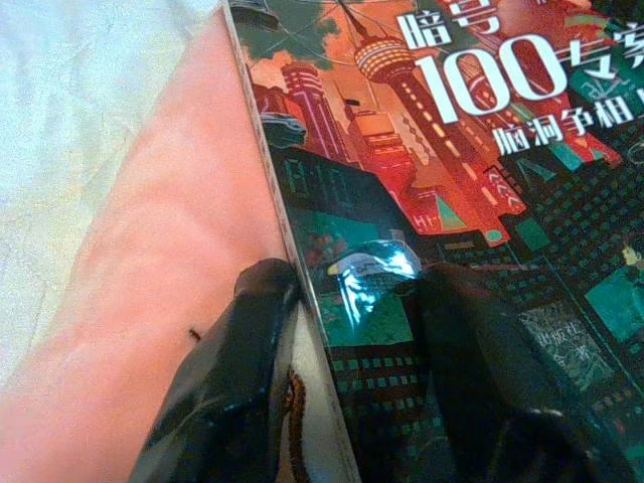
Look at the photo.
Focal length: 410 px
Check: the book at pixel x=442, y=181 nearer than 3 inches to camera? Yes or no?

No

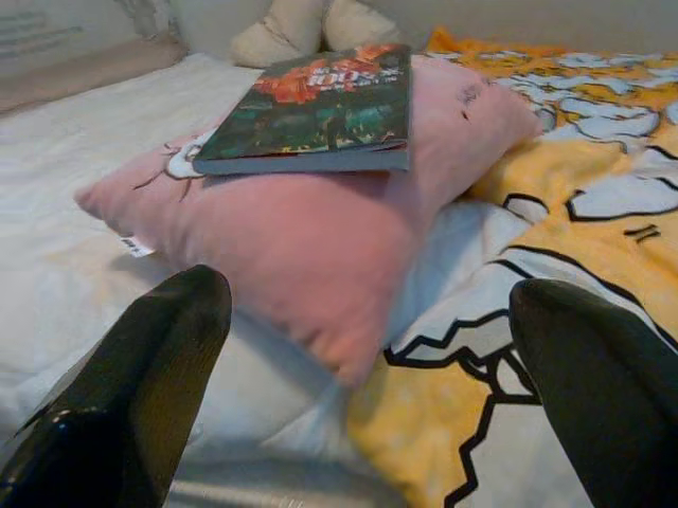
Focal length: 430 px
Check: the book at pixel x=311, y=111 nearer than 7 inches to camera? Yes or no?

No

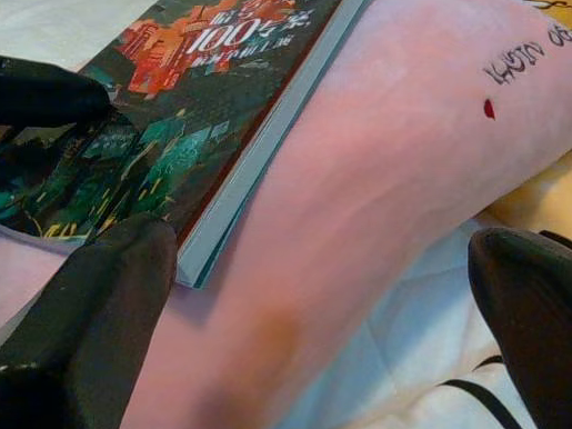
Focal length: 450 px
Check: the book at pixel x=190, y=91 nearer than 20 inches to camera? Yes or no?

Yes

